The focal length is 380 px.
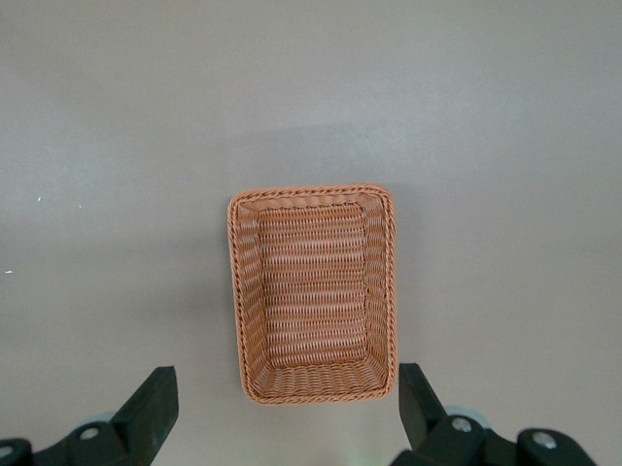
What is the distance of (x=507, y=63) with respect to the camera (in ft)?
1.876

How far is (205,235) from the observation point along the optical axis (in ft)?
2.022

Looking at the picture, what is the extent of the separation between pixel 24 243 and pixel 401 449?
29.20 inches

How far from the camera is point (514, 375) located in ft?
2.132

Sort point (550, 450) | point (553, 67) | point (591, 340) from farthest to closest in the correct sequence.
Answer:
point (591, 340) > point (553, 67) > point (550, 450)

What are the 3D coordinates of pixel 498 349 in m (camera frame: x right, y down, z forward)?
(0.318, 0.197, 0.643)

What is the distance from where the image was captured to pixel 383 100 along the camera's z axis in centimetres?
58.2

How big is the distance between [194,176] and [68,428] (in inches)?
19.97

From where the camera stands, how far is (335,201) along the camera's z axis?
592 mm

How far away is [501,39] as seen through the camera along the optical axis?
1.860 ft

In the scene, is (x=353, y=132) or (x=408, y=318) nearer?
(x=353, y=132)

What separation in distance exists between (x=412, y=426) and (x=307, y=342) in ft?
1.732

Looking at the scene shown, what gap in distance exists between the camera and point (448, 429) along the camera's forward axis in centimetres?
10.3

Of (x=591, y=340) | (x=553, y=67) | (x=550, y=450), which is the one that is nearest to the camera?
(x=550, y=450)

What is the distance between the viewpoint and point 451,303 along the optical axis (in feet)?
2.072

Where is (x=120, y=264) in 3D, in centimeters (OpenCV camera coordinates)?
(-32.2, 5.0, 62.4)

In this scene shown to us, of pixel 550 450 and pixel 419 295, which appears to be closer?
pixel 550 450

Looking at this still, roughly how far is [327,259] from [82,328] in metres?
0.437

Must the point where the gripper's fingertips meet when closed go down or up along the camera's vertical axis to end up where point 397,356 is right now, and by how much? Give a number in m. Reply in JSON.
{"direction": "down", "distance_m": 0.132}

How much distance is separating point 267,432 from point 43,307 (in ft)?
1.458

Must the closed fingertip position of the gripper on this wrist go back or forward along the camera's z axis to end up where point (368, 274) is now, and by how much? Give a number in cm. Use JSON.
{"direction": "forward", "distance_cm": 45.1}

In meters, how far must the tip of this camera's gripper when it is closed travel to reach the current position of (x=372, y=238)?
0.443

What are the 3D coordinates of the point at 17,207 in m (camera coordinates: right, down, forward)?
(-0.484, -0.045, 0.609)

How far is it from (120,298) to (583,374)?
0.809 metres

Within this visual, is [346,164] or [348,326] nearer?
[346,164]

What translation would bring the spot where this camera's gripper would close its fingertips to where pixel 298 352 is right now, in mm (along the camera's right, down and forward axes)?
(-14, 144, 483)

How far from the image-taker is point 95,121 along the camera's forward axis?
1.932 feet
